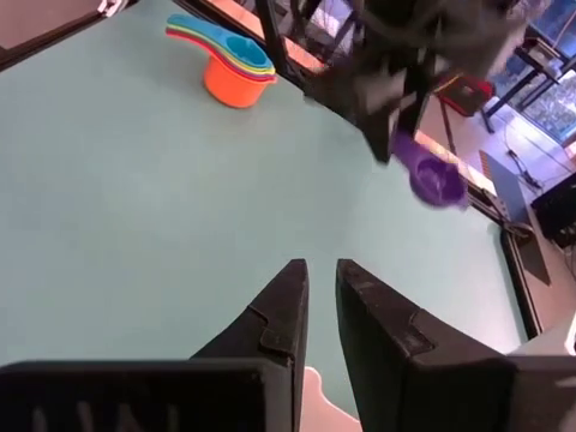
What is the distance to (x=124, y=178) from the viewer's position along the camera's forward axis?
372 millimetres

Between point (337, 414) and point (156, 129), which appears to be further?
point (156, 129)

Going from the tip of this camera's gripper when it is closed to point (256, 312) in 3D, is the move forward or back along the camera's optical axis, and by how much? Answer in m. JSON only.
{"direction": "back", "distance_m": 0.036}

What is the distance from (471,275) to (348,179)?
9.18 inches

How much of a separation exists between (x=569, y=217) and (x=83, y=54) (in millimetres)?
3850

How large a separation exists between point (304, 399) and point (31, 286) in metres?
0.206

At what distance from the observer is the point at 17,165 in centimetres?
32.5

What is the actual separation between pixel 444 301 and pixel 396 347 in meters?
0.490

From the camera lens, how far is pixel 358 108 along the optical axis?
0.262m

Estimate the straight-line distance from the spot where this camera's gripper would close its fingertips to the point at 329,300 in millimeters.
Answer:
310

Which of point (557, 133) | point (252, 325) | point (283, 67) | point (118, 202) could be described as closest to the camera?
point (252, 325)

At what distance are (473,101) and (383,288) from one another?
4585mm

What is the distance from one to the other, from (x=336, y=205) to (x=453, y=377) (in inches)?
18.54

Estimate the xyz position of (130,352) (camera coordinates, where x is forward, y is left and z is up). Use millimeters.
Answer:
(284, 114, -99)

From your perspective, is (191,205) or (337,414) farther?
(191,205)

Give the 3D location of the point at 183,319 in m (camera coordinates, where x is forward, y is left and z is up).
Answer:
(0.317, 0.085, -0.084)

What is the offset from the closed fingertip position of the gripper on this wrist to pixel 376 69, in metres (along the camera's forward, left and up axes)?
(0.178, -0.053, 0.127)

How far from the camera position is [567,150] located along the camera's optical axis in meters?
4.263

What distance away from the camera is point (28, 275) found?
27.9cm

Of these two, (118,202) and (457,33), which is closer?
(457,33)

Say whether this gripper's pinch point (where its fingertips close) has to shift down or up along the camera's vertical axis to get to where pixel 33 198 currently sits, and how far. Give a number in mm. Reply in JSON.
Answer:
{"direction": "up", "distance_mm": 32}

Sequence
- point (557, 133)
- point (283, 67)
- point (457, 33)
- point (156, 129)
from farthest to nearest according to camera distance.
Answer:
1. point (557, 133)
2. point (283, 67)
3. point (156, 129)
4. point (457, 33)

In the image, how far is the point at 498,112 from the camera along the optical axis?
4318 millimetres

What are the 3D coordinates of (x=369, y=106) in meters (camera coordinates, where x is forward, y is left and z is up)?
(0.263, -0.055, 0.075)

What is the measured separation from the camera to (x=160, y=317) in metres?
0.309

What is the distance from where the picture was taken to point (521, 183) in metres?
3.704

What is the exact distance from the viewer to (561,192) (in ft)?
11.087
